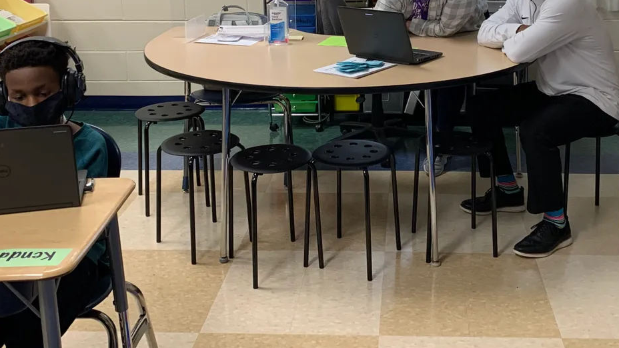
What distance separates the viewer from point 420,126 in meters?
5.06

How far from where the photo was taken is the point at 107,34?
17.6 feet

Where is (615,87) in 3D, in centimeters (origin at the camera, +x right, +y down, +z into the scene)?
(119, -34, 329)

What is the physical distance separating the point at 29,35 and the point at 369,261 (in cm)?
267

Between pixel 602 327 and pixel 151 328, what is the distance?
1422 millimetres

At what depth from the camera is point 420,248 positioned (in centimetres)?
334

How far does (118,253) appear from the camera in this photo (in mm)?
1981

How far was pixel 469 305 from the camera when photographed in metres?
2.85

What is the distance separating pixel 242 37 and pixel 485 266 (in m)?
1.55

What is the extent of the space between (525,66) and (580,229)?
78cm

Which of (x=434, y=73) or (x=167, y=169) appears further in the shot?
(x=167, y=169)

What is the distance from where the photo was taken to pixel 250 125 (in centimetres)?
518

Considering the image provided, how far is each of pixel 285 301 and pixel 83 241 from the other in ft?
4.44

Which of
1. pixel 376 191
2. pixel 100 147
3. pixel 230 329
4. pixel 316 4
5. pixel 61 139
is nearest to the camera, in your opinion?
pixel 61 139

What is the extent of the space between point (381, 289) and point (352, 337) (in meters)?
0.36

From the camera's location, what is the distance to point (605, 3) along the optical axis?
16.5 feet

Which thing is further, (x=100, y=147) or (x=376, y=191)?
(x=376, y=191)

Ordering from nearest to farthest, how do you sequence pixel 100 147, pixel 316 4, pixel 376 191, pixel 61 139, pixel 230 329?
1. pixel 61 139
2. pixel 100 147
3. pixel 230 329
4. pixel 376 191
5. pixel 316 4

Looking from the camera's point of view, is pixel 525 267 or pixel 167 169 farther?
pixel 167 169

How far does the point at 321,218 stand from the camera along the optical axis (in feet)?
12.0

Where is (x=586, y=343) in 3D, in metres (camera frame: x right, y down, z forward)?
(0.85, 0.52, 2.60)

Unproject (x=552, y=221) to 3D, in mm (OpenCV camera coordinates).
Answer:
(947, 183, 3294)

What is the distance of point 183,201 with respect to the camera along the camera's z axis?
3897 mm
